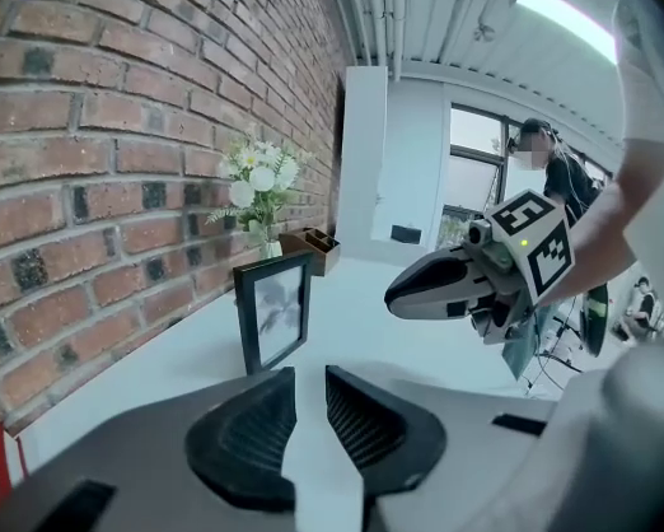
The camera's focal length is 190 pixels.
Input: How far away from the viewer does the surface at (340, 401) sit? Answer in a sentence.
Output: The range from the camera to the surface at (340, 401) is 9.0cm.
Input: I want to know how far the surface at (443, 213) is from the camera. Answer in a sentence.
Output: The distance from the camera to the surface at (443, 213) is 244.6cm.
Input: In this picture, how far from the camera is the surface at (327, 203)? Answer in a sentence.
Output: The range from the camera to the surface at (327, 203) is 121.3cm.
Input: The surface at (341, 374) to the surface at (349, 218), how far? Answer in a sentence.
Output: Measured in 3D, the distance from the surface at (341, 374) to the surface at (349, 218) is 121.2cm.
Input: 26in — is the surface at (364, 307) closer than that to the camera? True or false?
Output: true
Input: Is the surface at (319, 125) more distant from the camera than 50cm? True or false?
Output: true
